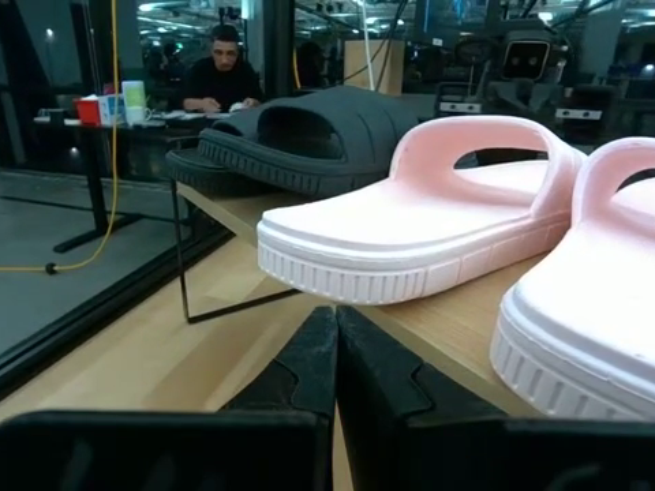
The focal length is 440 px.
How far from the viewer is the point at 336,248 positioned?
0.165 metres

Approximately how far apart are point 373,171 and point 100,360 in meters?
0.289

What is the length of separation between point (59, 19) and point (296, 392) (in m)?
4.934

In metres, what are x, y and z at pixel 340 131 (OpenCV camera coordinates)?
(0.007, -0.067, 0.260)

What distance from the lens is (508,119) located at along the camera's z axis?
235 millimetres

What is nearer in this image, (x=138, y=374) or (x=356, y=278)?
(x=356, y=278)

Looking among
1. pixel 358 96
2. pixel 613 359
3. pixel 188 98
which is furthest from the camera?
pixel 188 98

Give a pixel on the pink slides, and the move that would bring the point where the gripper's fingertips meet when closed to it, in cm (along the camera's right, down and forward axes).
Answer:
(441, 217), offset (5.0, -3.3, 9.9)

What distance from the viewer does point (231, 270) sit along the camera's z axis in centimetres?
55.5

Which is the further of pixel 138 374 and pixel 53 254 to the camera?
pixel 53 254

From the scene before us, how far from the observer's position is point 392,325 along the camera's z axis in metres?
0.168

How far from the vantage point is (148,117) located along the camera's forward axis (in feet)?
7.724

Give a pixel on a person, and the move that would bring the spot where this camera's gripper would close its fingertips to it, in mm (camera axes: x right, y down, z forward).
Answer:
(219, 62), offset (-618, -1060, 2352)

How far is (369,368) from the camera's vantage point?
0.241ft

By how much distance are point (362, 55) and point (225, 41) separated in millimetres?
1457

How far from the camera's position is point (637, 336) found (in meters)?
0.109

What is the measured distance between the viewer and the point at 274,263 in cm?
17.6

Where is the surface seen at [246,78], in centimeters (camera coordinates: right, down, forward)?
(-47.5, -97.2, 254.2)

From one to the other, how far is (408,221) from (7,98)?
5.307 metres
